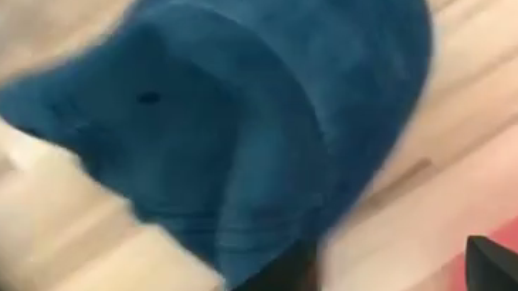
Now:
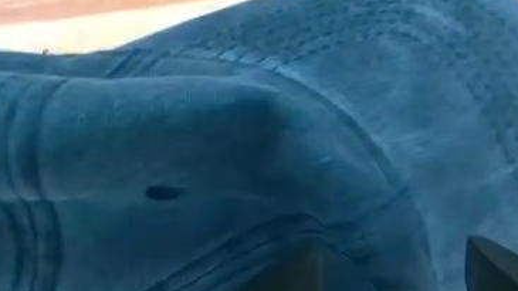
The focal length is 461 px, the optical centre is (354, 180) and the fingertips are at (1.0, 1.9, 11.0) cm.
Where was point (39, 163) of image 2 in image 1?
[76, 102]
